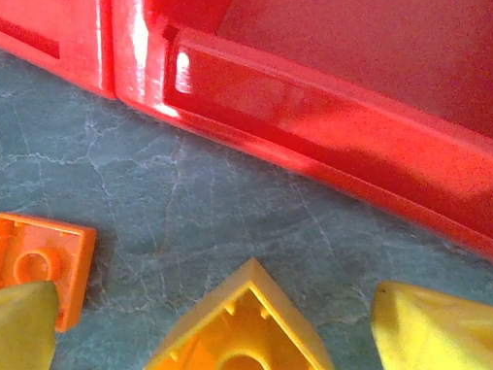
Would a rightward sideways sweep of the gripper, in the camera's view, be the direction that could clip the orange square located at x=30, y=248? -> no
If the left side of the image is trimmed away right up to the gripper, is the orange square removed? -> yes
